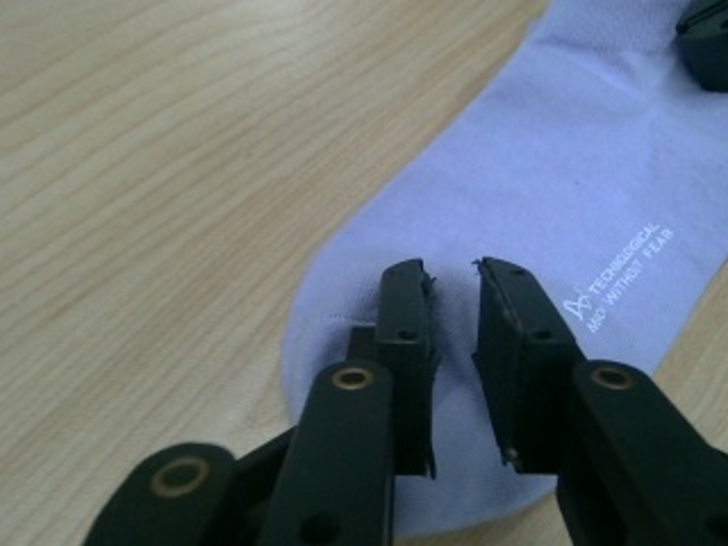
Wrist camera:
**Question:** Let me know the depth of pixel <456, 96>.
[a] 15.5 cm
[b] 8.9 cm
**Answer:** a

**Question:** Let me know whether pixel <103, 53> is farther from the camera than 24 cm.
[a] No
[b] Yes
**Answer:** a

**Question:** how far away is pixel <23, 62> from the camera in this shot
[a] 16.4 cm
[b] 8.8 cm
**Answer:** a

